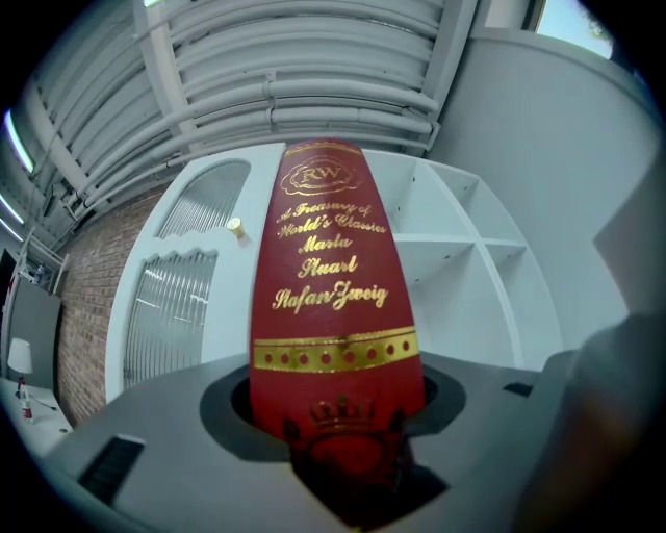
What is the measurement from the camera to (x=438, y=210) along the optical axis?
34.8cm

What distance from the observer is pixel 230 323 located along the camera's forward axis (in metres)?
0.14

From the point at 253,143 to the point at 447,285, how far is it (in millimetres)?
1198

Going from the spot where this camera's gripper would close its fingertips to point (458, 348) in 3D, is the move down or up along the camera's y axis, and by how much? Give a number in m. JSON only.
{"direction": "down", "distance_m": 0.141}

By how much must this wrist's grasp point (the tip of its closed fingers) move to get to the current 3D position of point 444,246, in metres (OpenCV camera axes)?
(0.199, -0.092, 0.147)

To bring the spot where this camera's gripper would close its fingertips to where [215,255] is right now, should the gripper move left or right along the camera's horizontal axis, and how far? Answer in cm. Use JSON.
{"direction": "left", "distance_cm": 16.5}

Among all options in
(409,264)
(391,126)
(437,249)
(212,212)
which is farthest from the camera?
(391,126)

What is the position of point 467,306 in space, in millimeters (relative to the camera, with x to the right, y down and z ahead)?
(291, 87, 275)

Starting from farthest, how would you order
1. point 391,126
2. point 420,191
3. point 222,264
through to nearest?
point 391,126
point 420,191
point 222,264

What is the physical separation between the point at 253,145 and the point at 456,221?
1126 millimetres

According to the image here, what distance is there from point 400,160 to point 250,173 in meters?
0.40

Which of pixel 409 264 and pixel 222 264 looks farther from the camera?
pixel 409 264

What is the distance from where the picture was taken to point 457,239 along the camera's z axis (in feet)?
0.82

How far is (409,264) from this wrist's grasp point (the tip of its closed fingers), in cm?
25.5

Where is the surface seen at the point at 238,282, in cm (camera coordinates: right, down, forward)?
(-10.8, 1.8, 16.2)

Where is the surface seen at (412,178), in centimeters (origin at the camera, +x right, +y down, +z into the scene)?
(25.1, -28.2, 43.2)

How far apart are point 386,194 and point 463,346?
1.621ft

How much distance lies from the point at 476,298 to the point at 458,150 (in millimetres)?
1061

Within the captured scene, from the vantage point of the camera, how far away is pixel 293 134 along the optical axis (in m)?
0.76

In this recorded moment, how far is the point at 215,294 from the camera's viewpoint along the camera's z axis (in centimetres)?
15.3

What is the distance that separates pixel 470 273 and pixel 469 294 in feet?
0.15

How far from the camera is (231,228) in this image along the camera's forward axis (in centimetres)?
17.5

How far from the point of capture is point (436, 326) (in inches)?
14.75

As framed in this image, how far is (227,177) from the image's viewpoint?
0.28m

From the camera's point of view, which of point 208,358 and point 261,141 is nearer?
point 208,358

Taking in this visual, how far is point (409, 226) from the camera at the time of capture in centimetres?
48.5
